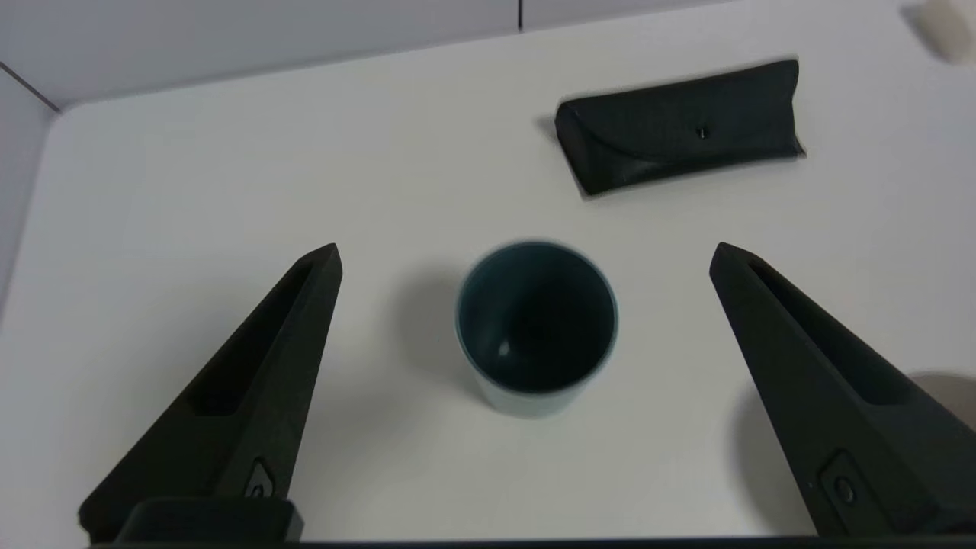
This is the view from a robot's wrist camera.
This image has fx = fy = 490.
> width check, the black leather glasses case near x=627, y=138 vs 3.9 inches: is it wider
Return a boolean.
False
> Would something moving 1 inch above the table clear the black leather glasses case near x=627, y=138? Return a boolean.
False
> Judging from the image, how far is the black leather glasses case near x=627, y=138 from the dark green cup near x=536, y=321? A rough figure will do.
About 6 inches.
